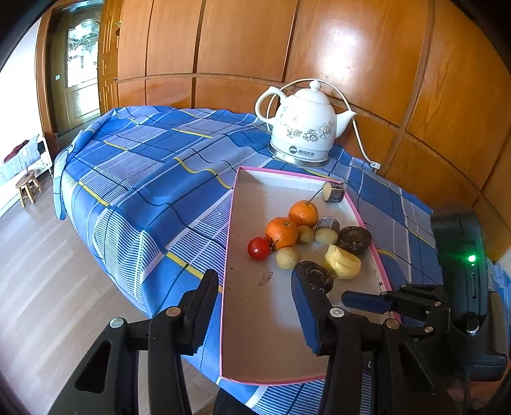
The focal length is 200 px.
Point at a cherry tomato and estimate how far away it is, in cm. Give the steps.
Position in the image: (258, 248)
Opposite edges: (249, 255), (268, 242)
Apparent size = sqrt((268 - 249)^2 + (255 - 242)^2) = 23 px
True size: about 2.5 cm
Depth = focal length * true size / apparent size = 200 * 2.5 / 23 = 21.7 cm
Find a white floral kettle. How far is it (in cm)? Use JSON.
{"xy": [306, 123], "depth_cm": 35.4}
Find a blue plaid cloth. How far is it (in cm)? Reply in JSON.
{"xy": [142, 183], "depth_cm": 27.8}
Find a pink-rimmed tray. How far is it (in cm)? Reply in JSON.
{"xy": [263, 348], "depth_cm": 15.2}
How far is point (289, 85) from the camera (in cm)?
47.1
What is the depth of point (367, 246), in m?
0.223
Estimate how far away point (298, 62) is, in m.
0.424
